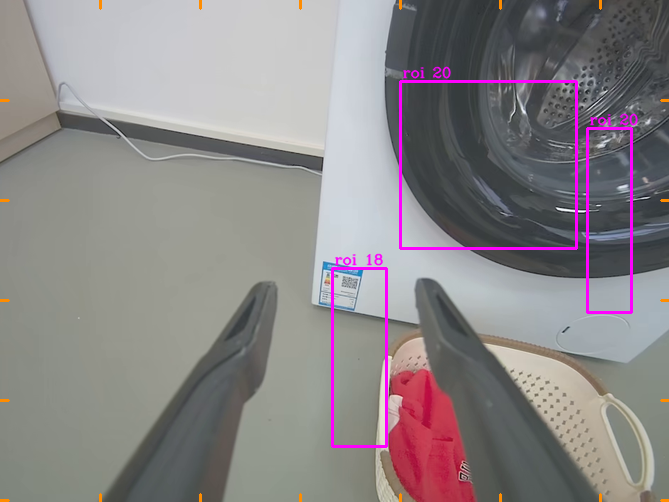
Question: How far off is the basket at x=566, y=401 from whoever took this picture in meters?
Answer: 0.462

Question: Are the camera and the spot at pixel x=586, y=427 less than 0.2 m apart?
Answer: no

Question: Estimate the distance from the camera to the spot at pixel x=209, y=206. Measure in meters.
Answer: 0.875

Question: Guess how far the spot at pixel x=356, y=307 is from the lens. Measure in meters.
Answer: 0.626

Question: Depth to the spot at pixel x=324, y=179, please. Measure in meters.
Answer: 0.464

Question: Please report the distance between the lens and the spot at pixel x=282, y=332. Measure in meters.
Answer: 0.622

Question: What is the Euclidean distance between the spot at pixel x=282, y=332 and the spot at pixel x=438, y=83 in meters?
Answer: 0.462

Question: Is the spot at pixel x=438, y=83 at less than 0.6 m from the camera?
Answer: yes

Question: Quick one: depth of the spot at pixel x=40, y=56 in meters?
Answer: 0.974

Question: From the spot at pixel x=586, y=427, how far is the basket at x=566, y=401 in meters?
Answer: 0.038

